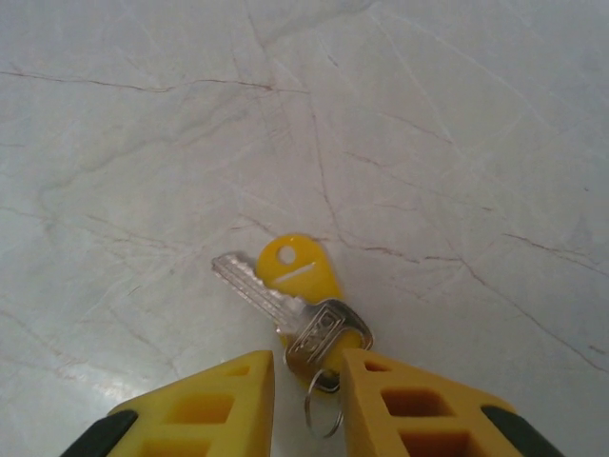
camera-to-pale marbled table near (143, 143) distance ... 5in.
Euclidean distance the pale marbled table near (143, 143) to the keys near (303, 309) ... 3in.
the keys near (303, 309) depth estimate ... 4in.
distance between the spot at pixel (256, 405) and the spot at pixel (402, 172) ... 3in.
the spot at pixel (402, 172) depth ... 5in.
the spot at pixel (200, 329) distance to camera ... 5in.
